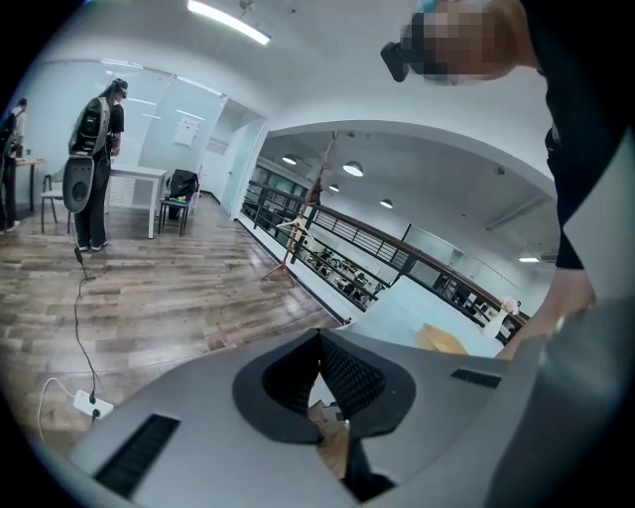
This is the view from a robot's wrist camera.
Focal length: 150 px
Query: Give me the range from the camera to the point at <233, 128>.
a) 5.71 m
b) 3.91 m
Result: b
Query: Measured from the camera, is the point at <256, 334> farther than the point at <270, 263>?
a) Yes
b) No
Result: b
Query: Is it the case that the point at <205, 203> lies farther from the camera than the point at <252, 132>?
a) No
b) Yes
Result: b
